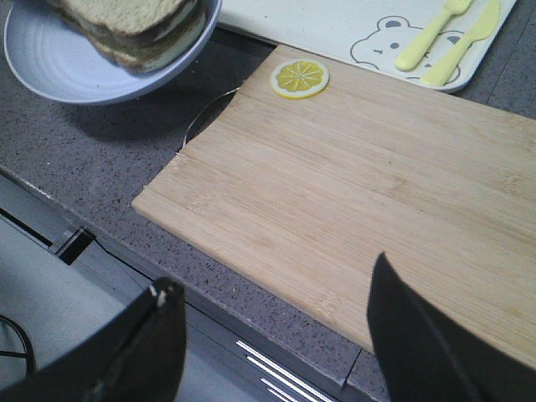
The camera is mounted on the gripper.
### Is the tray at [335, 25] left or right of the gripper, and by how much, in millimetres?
Right: 75 mm

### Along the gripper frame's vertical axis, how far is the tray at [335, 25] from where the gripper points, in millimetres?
Up: 82 mm

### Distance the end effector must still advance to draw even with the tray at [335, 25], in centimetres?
~42.1 cm

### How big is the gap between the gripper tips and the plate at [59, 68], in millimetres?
~401 mm

